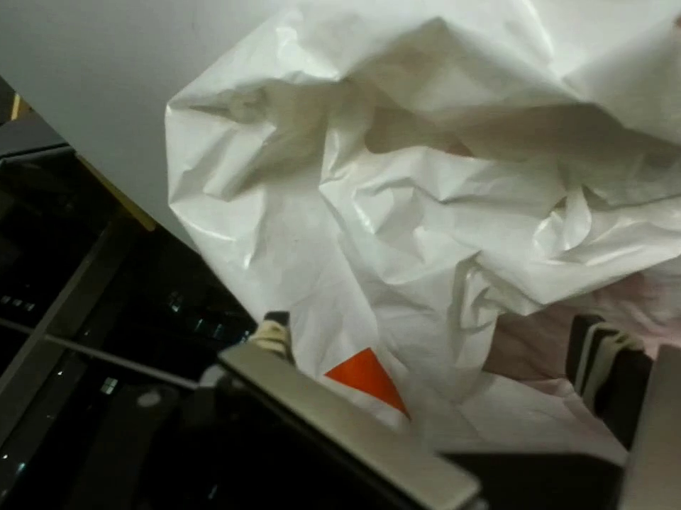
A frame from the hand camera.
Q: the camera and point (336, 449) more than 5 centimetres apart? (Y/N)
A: Y
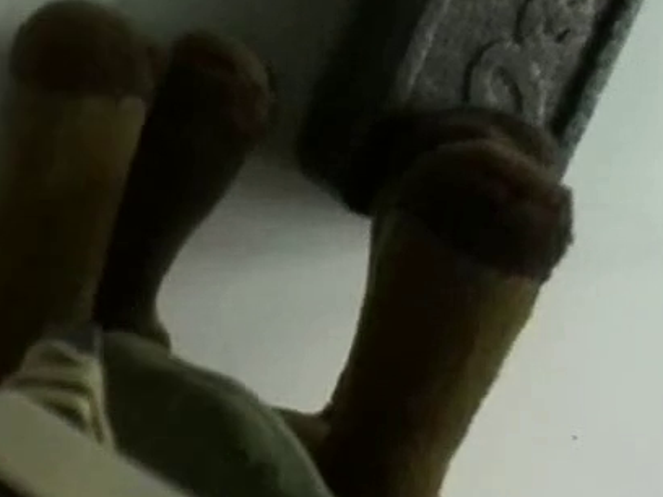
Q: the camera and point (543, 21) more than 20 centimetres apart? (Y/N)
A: Y
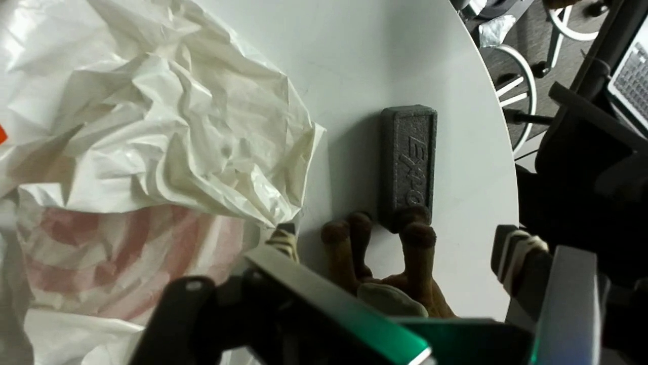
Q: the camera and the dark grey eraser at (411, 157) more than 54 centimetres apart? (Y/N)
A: N
